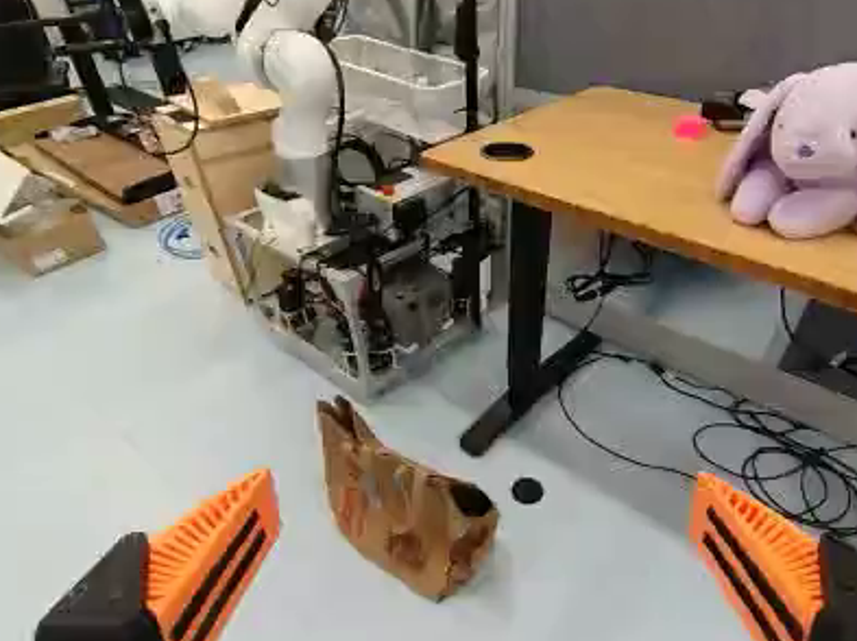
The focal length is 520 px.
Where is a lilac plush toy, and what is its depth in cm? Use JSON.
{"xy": [827, 149], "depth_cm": 55.4}
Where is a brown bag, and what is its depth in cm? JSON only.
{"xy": [406, 515], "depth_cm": 93.6}
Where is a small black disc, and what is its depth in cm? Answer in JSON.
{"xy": [526, 491], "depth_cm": 119.6}
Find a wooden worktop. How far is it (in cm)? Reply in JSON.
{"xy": [624, 168], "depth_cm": 80.5}
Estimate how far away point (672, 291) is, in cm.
139.8
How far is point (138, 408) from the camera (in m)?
1.373
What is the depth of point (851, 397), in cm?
123.1
